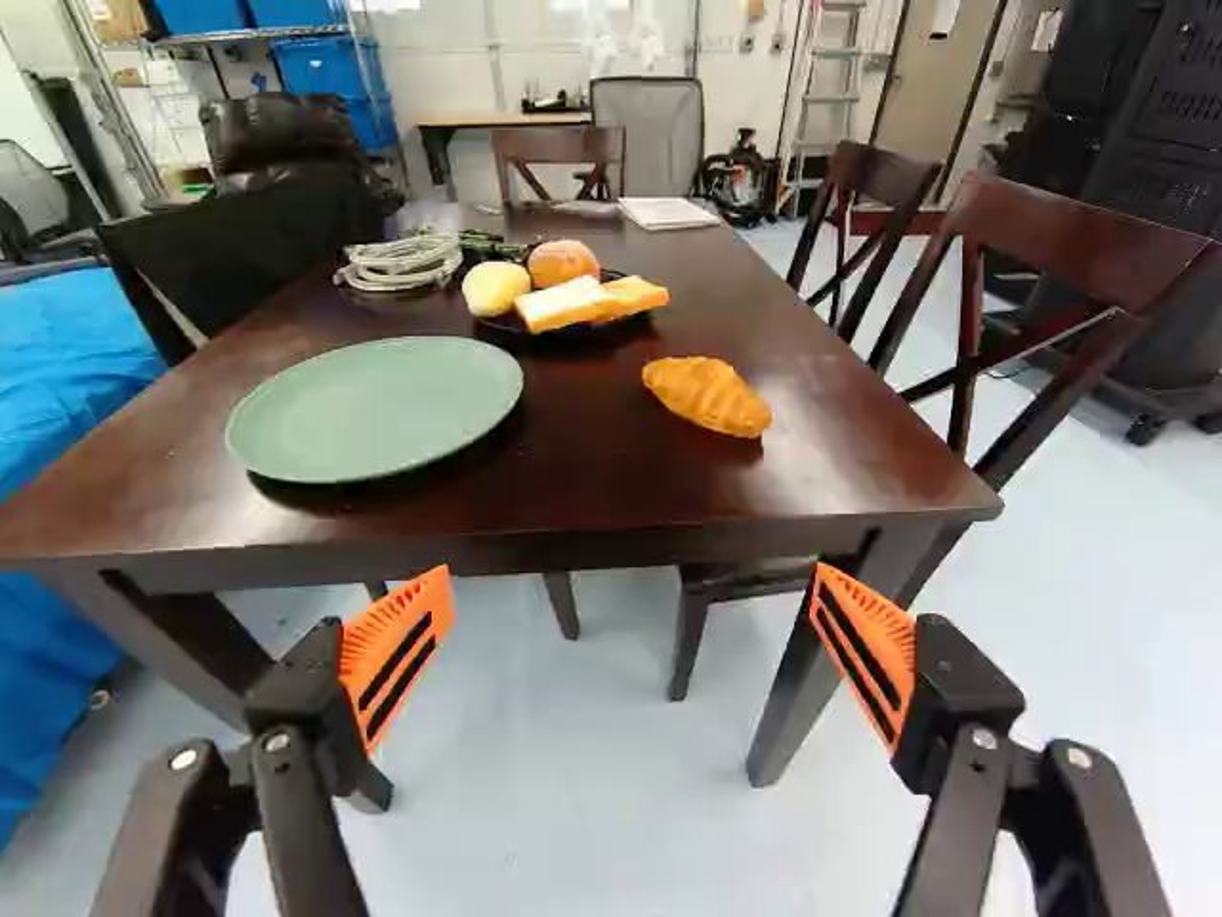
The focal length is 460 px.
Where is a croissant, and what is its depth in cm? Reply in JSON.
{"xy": [709, 394], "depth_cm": 40.4}
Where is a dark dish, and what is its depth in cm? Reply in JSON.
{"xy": [606, 329], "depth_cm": 58.3}
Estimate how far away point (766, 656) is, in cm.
97.5
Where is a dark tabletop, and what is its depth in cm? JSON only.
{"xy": [573, 469], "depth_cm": 37.5}
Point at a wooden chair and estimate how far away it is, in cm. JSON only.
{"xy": [1081, 247], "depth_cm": 51.6}
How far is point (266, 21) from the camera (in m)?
2.35
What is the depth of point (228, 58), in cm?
296.0
